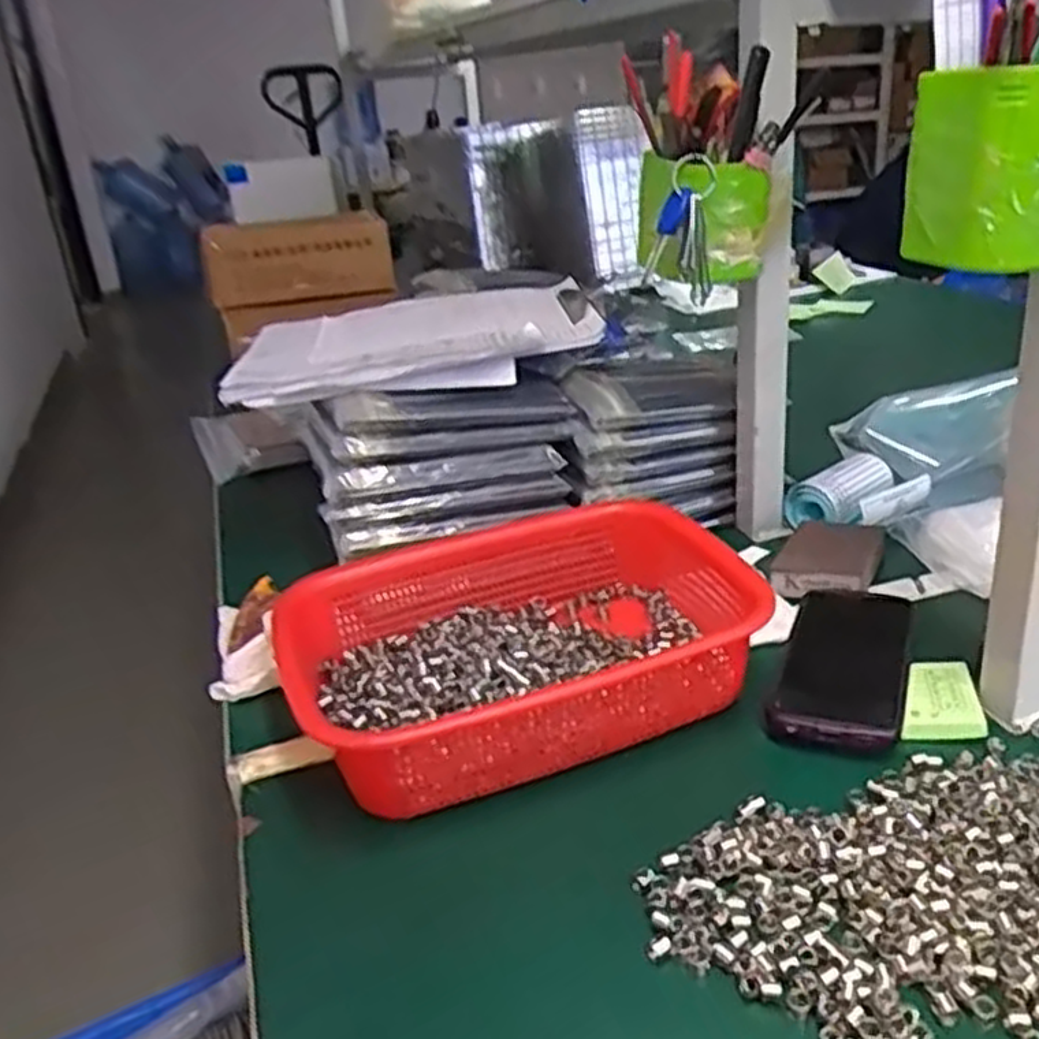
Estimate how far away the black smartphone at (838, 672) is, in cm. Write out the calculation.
Opposite edges: (840, 590), (840, 751)
True size across the line of sight ≈ 10.5 cm
Size in pixels = 751 - 590 = 161 px
Focal length ≈ 950 px
Depth = focal length · true size / size in pixels = 950 · 10.5 / 161 = 62.0 cm
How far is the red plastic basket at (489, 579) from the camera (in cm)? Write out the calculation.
Opposite edges: (292, 716), (763, 576)
True size across the line of sight ≈ 31.7 cm
Size in pixels = √((763 - 292)² + (716 - 576)²) = 491 px
Depth = focal length · true size / size in pixels = 950 · 31.7 / 491 = 61.3 cm
